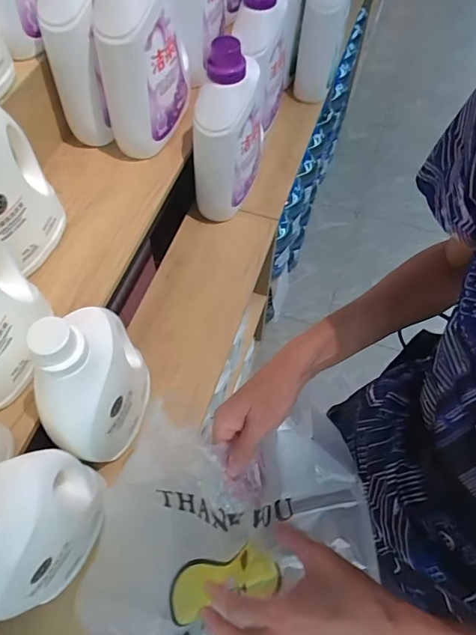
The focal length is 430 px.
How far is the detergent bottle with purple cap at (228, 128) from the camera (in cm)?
83.0
